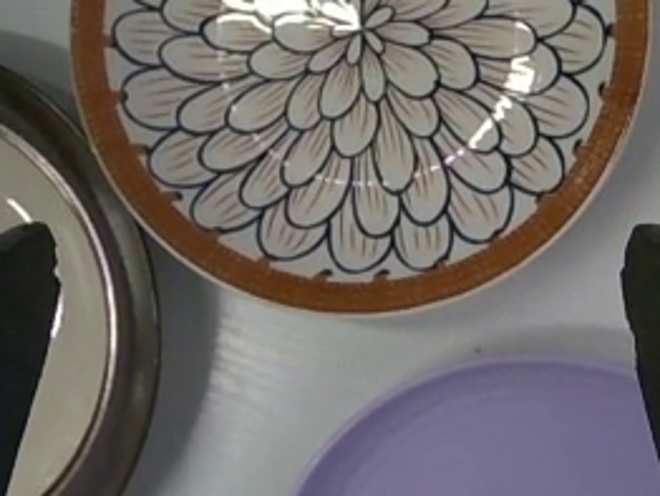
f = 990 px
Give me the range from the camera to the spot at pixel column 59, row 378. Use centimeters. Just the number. 40.5
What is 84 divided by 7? 84 divided by 7 is 12.
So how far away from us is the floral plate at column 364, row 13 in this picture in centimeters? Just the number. 36.5
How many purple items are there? Just one.
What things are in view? A petal-patterned plate, a plain purple round item, and a round dish with a dark metallic rim lie on a pale surface, with dark gripper fingers at the edges.
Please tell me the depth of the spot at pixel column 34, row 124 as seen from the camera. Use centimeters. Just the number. 37.2
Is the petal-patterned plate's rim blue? No, its rim is orange-brown.
